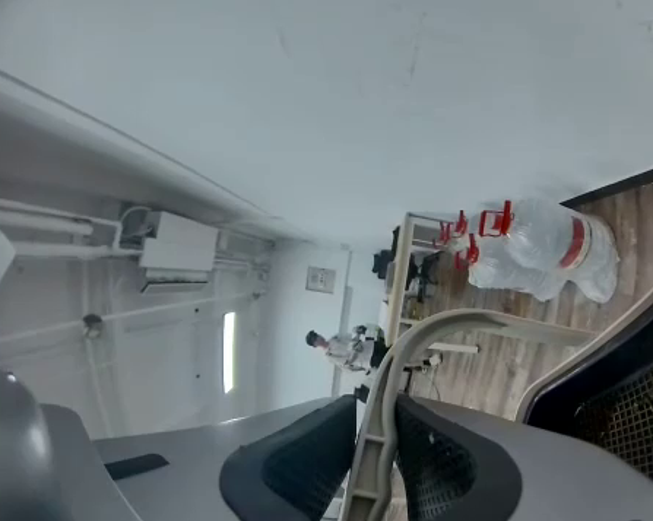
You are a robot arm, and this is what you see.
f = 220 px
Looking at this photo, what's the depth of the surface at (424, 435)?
roughly 6.4 cm

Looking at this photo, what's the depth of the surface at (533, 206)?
roughly 41.4 cm

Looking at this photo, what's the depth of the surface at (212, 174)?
roughly 92.8 cm

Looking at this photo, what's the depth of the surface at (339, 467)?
roughly 7.2 cm

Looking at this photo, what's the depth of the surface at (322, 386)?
roughly 325.5 cm

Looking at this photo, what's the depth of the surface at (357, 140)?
roughly 56.9 cm

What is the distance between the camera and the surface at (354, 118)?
roughly 47.1 cm

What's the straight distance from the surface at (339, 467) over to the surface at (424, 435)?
roughly 4.1 cm

